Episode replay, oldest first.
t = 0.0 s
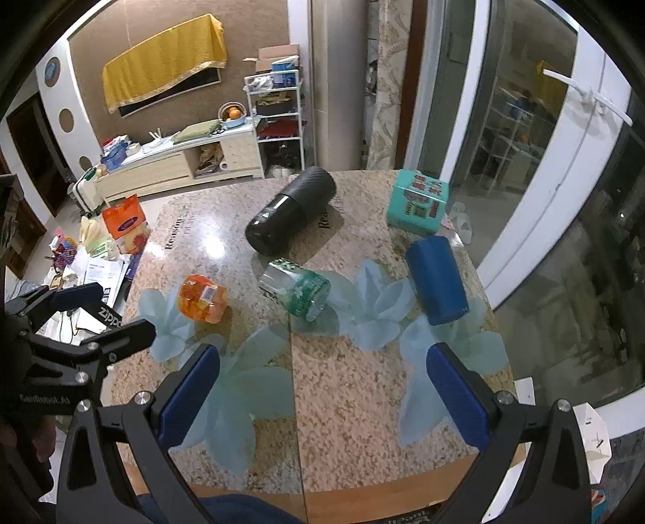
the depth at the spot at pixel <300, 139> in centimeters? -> 148.2
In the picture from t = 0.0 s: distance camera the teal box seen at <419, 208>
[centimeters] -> 36.7
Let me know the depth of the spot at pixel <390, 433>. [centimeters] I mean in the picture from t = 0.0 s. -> 25.5
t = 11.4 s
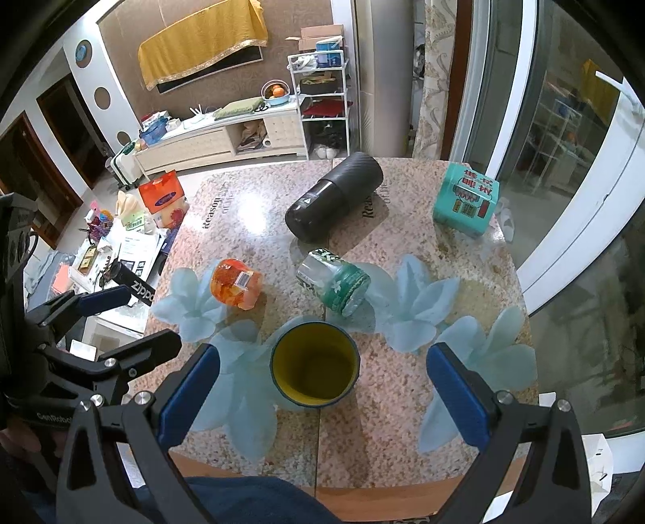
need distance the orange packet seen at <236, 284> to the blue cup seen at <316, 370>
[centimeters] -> 15.0
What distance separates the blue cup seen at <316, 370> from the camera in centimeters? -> 28.3
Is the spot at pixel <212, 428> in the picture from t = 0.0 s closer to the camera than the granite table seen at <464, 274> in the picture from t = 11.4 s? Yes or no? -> yes
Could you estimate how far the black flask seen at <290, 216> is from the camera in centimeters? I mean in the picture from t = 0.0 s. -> 38.0
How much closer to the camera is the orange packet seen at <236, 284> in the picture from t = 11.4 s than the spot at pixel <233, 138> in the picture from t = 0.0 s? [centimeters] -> 116.9
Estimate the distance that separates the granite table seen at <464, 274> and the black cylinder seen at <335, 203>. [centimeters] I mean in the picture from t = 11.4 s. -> 22.9
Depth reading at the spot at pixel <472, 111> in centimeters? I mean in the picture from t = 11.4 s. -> 103.0
